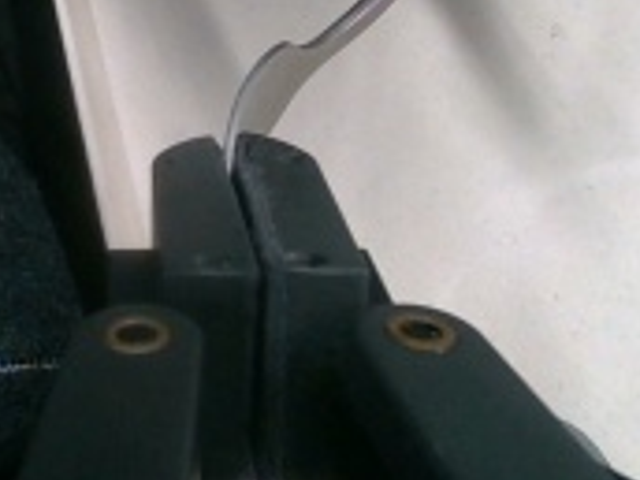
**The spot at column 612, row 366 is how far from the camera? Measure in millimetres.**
199 millimetres.

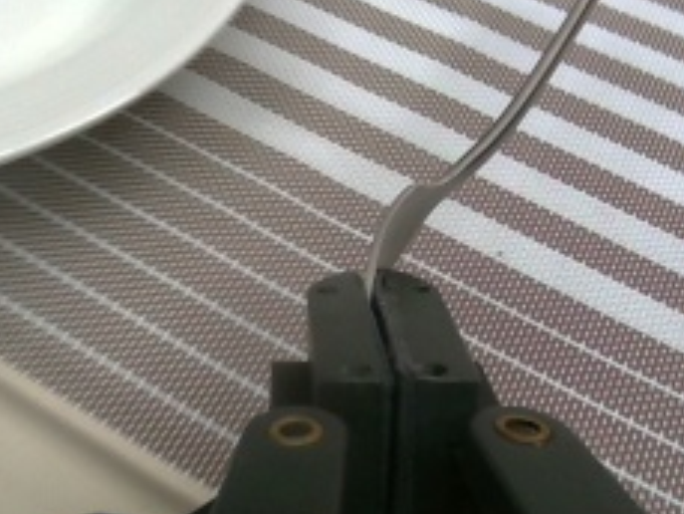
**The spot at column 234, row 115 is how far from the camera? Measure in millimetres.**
187 millimetres.

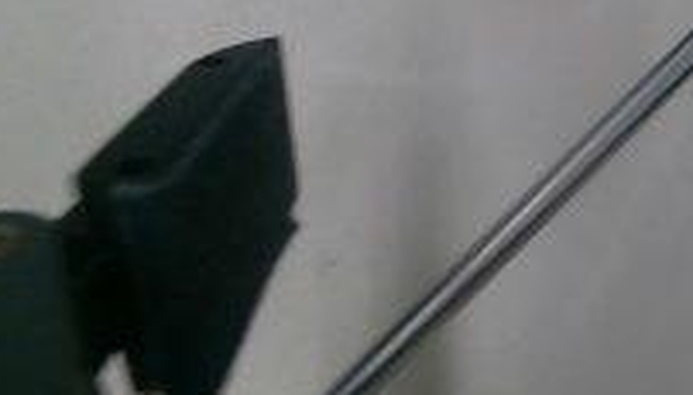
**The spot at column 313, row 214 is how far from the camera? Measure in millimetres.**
161 millimetres.

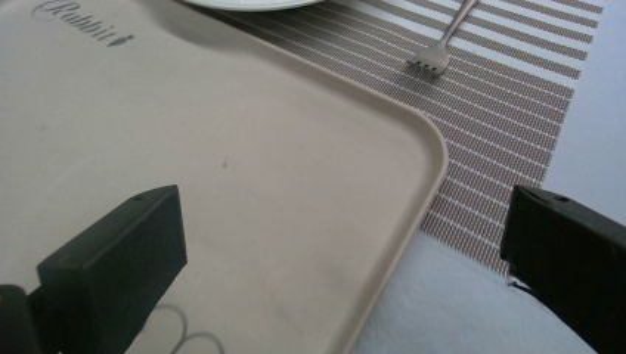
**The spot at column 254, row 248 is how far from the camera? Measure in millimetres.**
161 millimetres.

